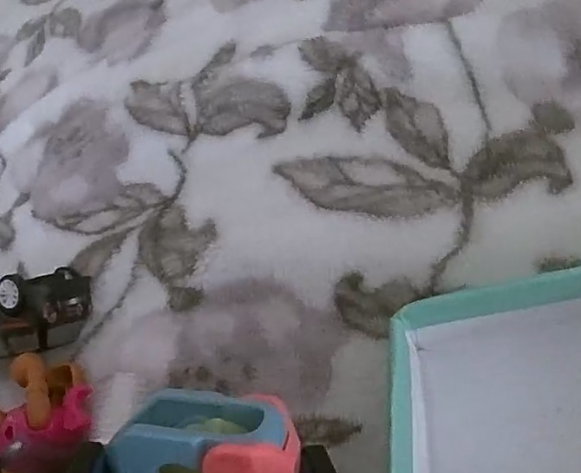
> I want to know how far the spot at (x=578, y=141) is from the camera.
Approximately 0.148m
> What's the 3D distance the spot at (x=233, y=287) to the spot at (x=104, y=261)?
Approximately 0.055m
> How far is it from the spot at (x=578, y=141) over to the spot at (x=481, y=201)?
Approximately 0.040m
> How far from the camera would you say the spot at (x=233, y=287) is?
Approximately 0.166m
